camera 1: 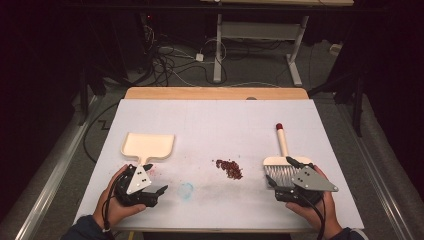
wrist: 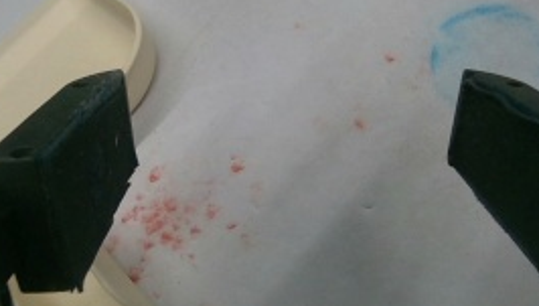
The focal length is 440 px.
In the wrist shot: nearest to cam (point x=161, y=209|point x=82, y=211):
point x=82, y=211
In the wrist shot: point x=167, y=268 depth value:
14.9 centimetres
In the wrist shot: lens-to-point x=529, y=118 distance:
7.6 centimetres
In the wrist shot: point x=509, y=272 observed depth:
12.3 centimetres
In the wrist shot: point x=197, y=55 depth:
18.6 centimetres
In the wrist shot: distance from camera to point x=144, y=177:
16.7 centimetres
